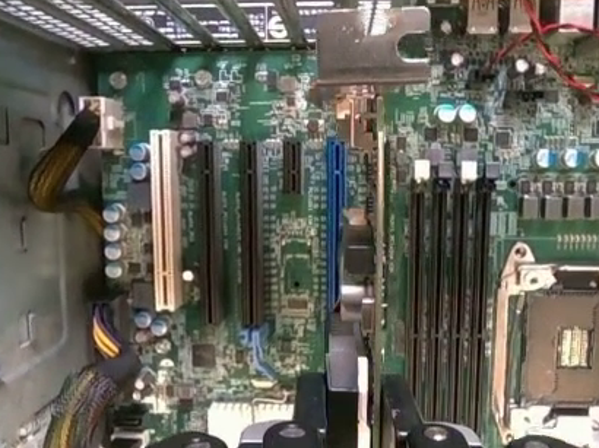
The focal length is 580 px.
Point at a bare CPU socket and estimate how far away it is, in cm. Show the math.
Pixel: (571, 339)
Edge pixels: (571, 405), (577, 294)
Apparent size = sqrt((577 - 571)^2 + (405 - 294)^2) = 111 px
True size: about 5.5 cm
Distance from the camera = focal length * true size / apparent size = 580 * 5.5 / 111 = 28.7 cm
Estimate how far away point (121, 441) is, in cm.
28.8
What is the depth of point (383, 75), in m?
0.127
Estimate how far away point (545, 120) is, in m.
0.265
